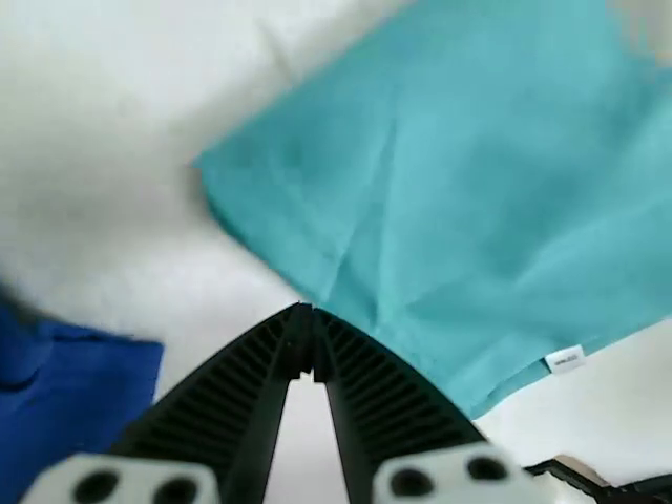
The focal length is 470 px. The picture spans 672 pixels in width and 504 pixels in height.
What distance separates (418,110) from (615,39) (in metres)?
0.055

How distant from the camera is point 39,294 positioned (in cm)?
15.5

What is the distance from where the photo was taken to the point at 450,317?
173 mm

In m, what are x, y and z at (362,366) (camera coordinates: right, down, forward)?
(0.006, 0.025, 0.104)

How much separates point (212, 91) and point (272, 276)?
0.205 feet

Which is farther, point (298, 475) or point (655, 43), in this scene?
point (298, 475)

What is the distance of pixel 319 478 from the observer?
22.7 centimetres

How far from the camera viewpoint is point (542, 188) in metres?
0.150

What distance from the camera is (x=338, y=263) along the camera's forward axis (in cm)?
15.8

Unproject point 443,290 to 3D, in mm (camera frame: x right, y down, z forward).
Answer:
(38, 14, 167)

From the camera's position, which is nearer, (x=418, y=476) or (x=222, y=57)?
(x=418, y=476)

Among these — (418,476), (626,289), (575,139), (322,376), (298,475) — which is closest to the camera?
(418,476)

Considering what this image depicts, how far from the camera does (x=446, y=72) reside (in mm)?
128

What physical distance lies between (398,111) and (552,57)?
1.71 inches

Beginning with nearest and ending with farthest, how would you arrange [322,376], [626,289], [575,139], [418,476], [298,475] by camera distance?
[418,476], [322,376], [575,139], [626,289], [298,475]

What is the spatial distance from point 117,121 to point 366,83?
0.222ft

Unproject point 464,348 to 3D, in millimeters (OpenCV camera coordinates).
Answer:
(50, 37, 183)

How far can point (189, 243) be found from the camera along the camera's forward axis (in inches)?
5.88

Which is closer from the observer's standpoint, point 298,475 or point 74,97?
point 74,97

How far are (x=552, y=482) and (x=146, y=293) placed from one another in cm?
21.5

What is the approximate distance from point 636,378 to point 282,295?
0.527ft

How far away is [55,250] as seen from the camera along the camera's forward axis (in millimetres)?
147

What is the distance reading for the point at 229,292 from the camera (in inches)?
6.36
